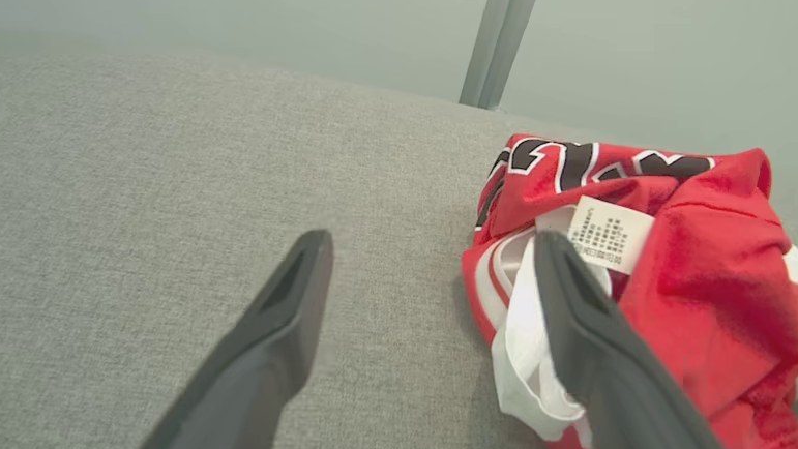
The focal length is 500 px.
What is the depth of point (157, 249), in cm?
23.8
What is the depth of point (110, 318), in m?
0.206
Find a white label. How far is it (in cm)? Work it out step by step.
Pixel: (609, 227)
Edge pixels: (570, 222), (642, 246)
Span in pixels = sqrt((642 - 570)^2 + (246 - 222)^2) = 76 px
True span: about 2.9 cm
Depth = focal length * true span / span in pixels = 500 * 2.9 / 76 = 19.1 cm
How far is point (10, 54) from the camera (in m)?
0.351
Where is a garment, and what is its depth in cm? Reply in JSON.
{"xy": [729, 320], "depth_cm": 18.7}
